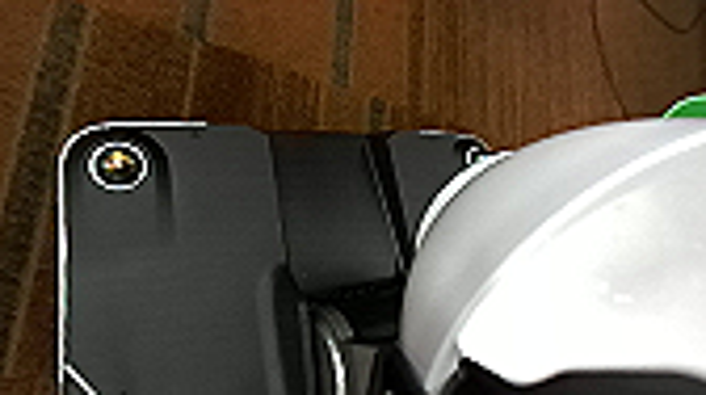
1. The white bowl near 569,262 or the spot at 460,157: which one is nearer the camera?
white bowl near 569,262
2. How far is the white bowl near 569,262 located from the spot at 552,90? I need it in cm. No need to be exact. Number only.
133
3. The spot at 392,69 vs the spot at 552,90: is the first one nearer the camera?
Yes
4. the spot at 195,279 further than 30 centimetres from cam
Yes
5. Nearer to camera: the spot at 451,39, or the spot at 531,233?
spot at 531,233
